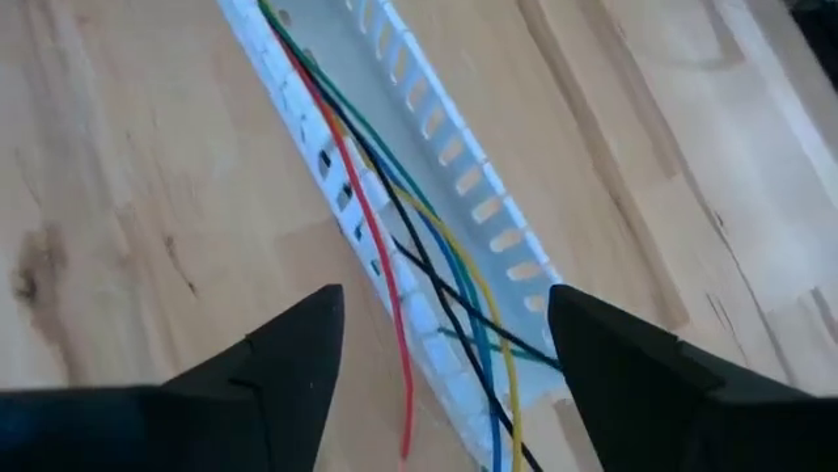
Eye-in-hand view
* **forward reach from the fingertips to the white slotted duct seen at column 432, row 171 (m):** 0.083
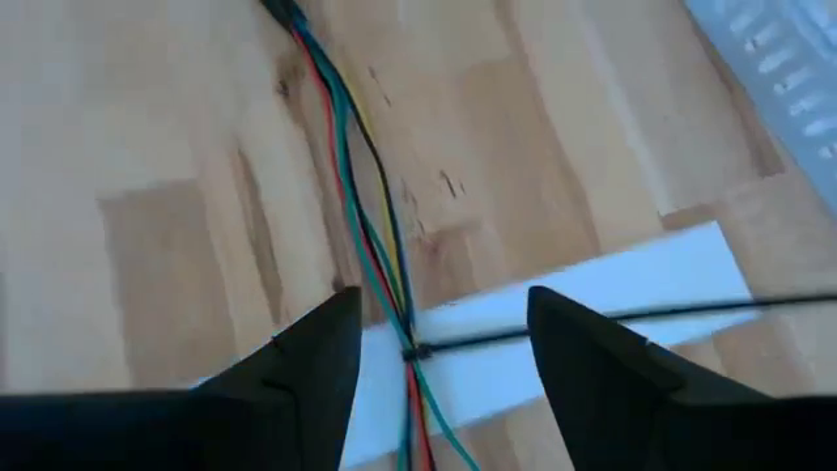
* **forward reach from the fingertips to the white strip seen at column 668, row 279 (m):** 0.089
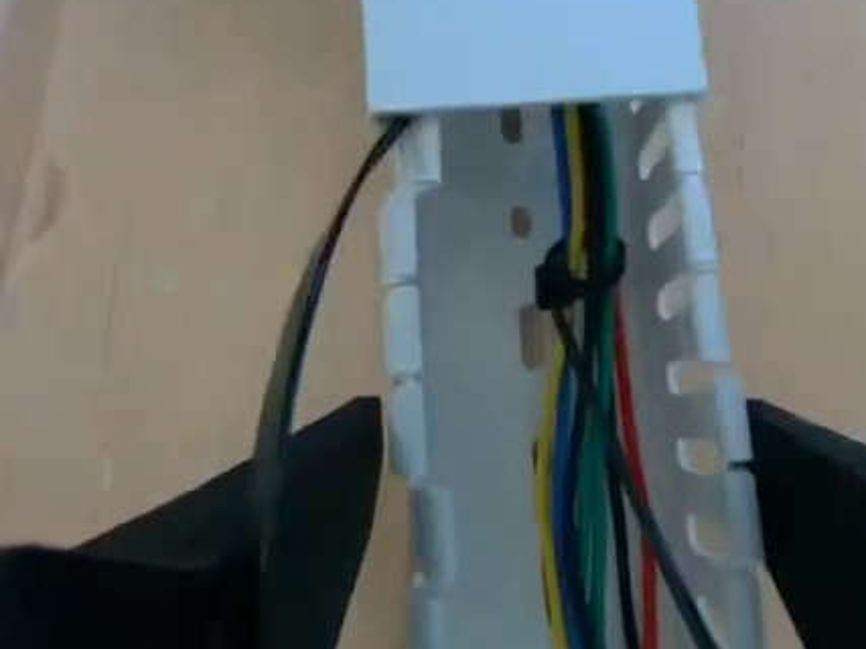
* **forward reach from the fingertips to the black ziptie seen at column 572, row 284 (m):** 0.019
